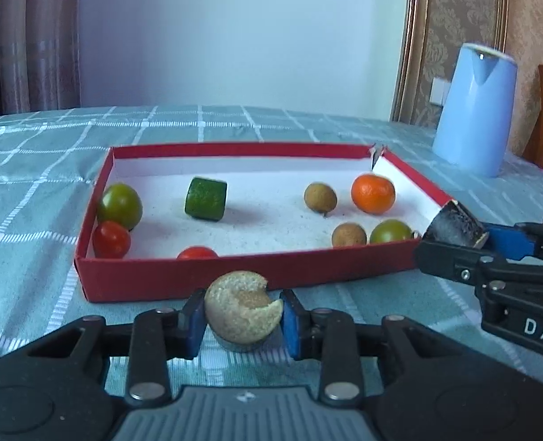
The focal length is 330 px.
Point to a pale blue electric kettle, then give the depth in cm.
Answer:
(475,108), 48.4 cm

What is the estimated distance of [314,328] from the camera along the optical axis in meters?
0.102

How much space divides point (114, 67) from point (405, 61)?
1.056 m

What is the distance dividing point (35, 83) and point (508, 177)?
142.1 centimetres

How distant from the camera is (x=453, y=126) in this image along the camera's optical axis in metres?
0.527

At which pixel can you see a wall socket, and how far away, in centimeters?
(439, 91), 97.8 centimeters

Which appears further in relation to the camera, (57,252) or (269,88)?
(269,88)

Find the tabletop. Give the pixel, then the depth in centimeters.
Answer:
(10, 208), 23.8 centimeters

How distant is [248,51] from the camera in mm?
1055

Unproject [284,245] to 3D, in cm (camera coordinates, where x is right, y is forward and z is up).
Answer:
(1.0, 25.2, -1.9)

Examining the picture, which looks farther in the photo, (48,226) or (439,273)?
(48,226)

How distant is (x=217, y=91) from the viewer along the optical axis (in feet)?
3.709

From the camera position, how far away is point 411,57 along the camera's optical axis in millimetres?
923

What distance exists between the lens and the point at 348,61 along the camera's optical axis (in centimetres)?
104.7

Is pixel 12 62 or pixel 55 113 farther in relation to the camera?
pixel 12 62

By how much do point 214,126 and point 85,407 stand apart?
19.57 inches

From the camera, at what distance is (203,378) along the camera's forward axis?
0.146m

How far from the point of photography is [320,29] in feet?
3.285

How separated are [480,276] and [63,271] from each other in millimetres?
240

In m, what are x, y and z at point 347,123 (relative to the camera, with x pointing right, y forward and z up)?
(0.161, 0.659, 0.201)
